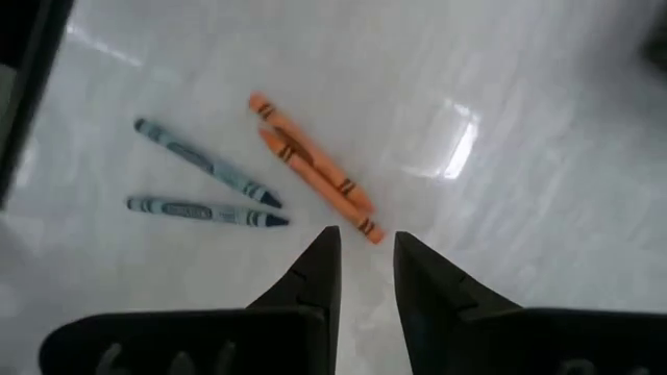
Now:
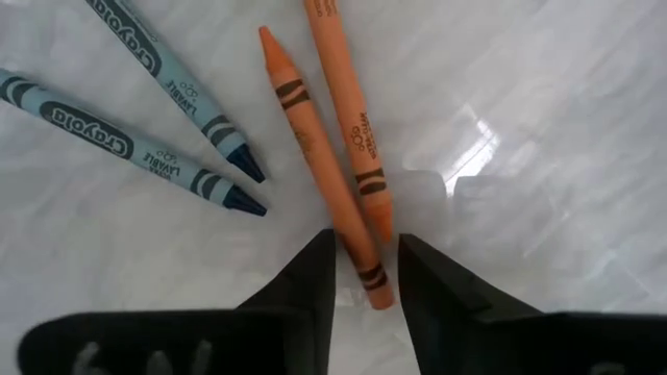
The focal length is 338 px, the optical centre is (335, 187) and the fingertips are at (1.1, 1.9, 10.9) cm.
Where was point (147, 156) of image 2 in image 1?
[220, 214]
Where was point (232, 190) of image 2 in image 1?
[268, 217]
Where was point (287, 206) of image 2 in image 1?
[299, 216]
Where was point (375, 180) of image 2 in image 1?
[349, 185]
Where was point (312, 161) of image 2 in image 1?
[310, 182]
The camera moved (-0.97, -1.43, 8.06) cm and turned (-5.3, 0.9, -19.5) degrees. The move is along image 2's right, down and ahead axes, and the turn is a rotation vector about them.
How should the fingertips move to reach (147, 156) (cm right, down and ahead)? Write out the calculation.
Match in image 1: (220, 214)
Lens distortion: small
Without the rotation = (220, 214) rotated by (5.3, -0.9, 19.5) degrees = (217, 142)
Shift in x = 217 - 147 = 70 px
Pixels from centre = 217 - 335 = -118 px
Depth = (focal length · move right - pixels from centre · move ahead) / shift = (338 · (-0.97) - (-118) · 8.06) / 70 = (-327.86 - (-951.08)) / 70 = 623.22 / 70 = 8.9 cm
Right of the camera = (x - centre x) · depth / focal length = (147 - 335) · 8.9 / 338 = -5.0 cm
Down from the camera = (y - centre y) · depth / focal length = (156 - 187) · 8.9 / 338 = -0.8 cm
Offset = (right, down, depth) - fingertips = (-5.0, -0.8, 8.9) - (1.1, 1.9, 10.9) = (-6.1, -2.7, -2.0) cm
Between the fingers? no
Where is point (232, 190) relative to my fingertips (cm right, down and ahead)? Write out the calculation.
Match in image 1: (268, 217)
Lens distortion: small
Without the rotation = (268, 217) rotated by (5.3, -0.9, 19.5) degrees = (262, 161)
Shift in x = 262 - 232 = 30 px
Pixels from centre = 262 - 335 = -73 px
Depth = (focal length · move right - pixels from centre · move ahead) / shift = (338 · (-0.97) - (-73) · 8.06) / 30 = (-327.86 - (-588.38)) / 30 = 260.52 / 30 = 8.7 cm
Right of the camera = (x - centre x) · depth / focal length = (232 - 335) · 8.7 / 338 = -2.7 cm
Down from the camera = (y - centre y) · depth / focal length = (190 - 187) · 8.7 / 338 = 0.1 cm
Offset = (right, down, depth) - fingertips = (-2.7, 0.1, 8.7) - (1.1, 1.9, 10.9) = (-3.8, -1.8, -2.2) cm
Between the fingers? no
